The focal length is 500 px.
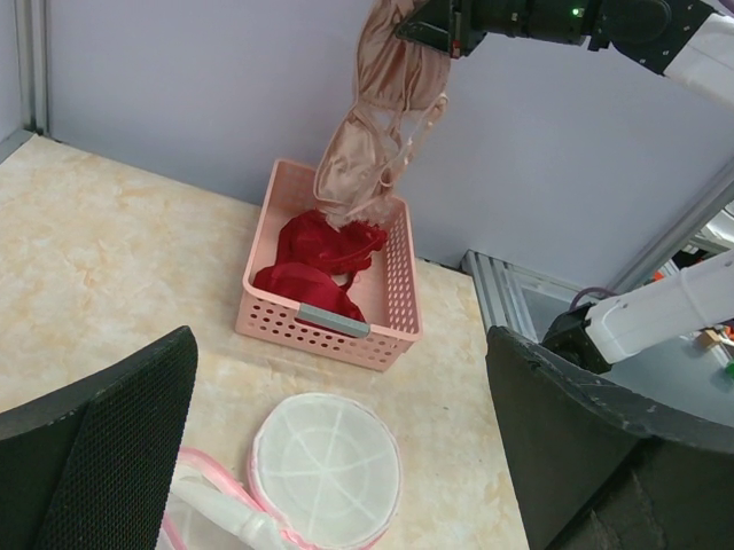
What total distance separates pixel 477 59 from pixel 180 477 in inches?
24.66

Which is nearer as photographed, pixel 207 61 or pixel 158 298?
pixel 158 298

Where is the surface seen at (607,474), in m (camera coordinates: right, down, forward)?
(0.039, 0.033, 0.083)

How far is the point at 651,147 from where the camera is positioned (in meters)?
0.773

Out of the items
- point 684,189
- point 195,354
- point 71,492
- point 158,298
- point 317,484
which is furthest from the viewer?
point 684,189

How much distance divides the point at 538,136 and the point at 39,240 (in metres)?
0.695

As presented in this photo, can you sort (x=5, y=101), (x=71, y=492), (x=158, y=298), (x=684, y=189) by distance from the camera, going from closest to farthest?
(x=71, y=492) < (x=158, y=298) < (x=5, y=101) < (x=684, y=189)

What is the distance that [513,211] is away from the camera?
0.852m

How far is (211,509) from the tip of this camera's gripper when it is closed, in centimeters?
29.1

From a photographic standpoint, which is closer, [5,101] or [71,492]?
[71,492]

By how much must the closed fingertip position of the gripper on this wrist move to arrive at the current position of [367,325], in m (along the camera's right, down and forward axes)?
(0.008, 0.036, 0.392)

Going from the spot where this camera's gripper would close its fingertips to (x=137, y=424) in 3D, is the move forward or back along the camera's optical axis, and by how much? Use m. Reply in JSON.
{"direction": "back", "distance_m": 0.047}

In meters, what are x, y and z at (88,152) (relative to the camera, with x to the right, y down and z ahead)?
(-0.403, -0.177, 0.694)

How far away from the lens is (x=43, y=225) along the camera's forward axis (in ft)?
1.868

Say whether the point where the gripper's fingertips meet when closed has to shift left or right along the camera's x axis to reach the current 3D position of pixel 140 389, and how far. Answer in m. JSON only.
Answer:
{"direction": "left", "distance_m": 0.041}

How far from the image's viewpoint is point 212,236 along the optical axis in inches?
26.38

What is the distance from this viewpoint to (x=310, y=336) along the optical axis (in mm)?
565

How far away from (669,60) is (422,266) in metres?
0.450

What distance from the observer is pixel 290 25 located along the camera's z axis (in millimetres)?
659

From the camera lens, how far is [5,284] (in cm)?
49.4

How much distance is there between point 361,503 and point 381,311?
26.0 cm

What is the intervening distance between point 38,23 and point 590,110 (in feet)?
2.548

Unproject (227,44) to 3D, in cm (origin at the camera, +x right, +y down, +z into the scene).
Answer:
(-19.2, -31.8, 67.1)

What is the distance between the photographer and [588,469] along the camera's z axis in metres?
0.089

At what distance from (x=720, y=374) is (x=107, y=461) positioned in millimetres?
1079

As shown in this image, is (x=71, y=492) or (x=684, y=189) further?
(x=684, y=189)

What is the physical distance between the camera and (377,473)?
1.664ft
